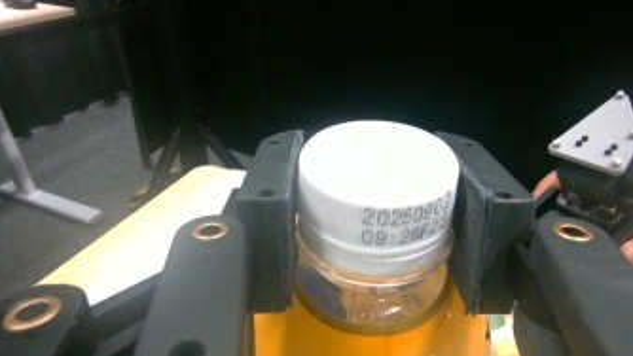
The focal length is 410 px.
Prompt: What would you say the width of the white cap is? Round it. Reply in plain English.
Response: That'd be about 3 centimetres.

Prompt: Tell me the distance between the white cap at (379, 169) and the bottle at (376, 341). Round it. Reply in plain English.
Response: approx 4 centimetres

